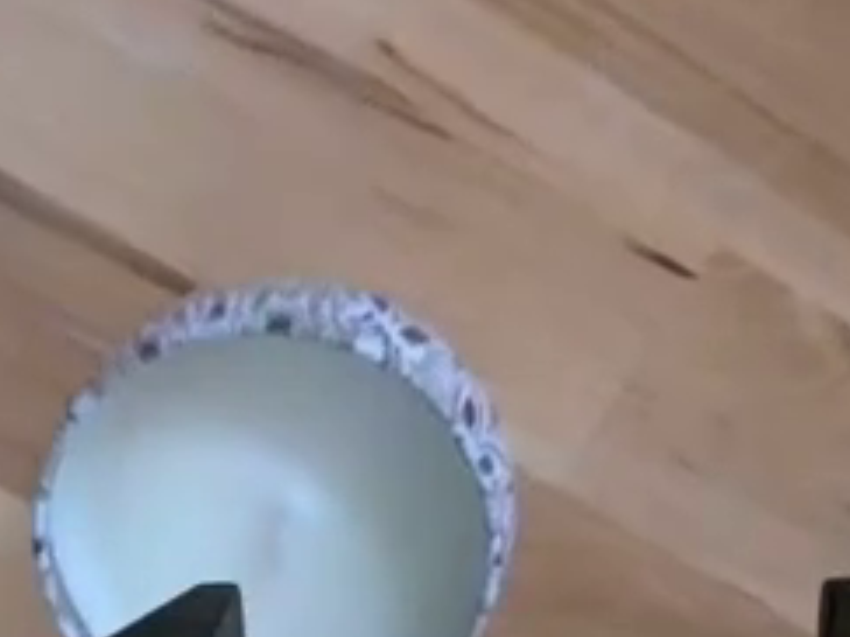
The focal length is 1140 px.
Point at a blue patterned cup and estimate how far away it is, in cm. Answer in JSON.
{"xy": [278, 460], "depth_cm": 14.6}
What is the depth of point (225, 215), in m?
0.169
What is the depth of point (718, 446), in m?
0.176
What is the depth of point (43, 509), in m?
0.140
